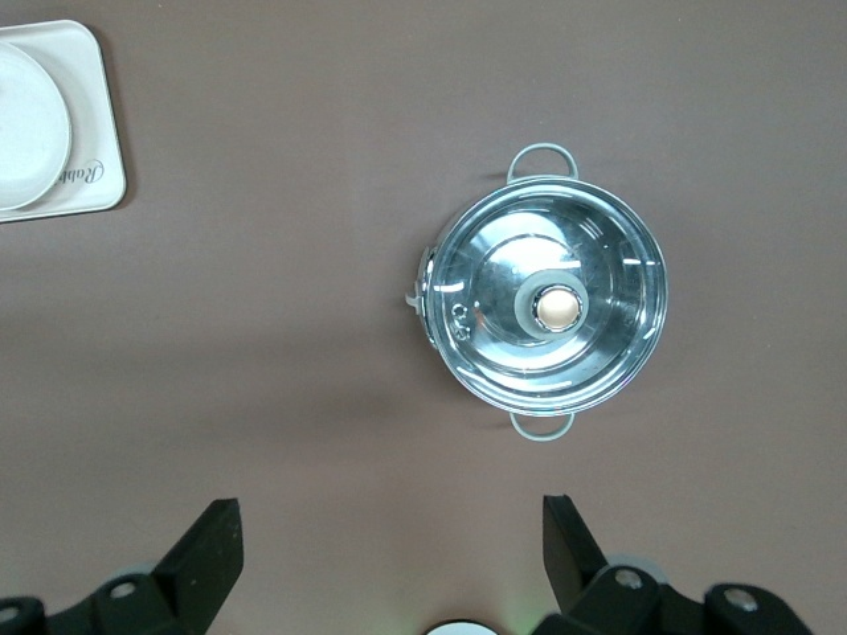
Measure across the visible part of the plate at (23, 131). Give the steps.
Physical size ~ 16.4 cm
Edges: (36, 61), (36, 200)
Size in pixels = 200 - 61 = 139 px
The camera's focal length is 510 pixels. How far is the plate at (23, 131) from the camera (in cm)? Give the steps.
Depth = focal length * physical size / size in pixels = 510 * 16.4 / 139 = 60.2 cm
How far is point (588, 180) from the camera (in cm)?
61.8
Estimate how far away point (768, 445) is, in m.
0.66
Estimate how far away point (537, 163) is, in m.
0.62
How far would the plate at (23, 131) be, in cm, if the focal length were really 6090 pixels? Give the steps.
Depth = focal length * physical size / size in pixels = 6090 * 16.4 / 139 = 718.5 cm
